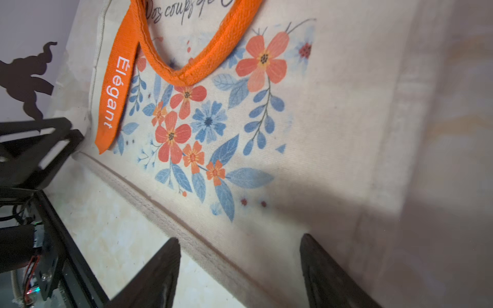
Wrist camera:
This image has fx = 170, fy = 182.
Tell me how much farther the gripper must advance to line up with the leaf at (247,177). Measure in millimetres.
38 millimeters along the approach axis.
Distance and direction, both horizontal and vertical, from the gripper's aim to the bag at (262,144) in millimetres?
Needs 14 millimeters right and 38 millimeters up to point at the bag.
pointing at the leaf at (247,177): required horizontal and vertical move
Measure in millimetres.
Move 4 millimeters right and 16 millimeters up.
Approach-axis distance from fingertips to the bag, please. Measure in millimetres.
Roughly 43 millimeters.
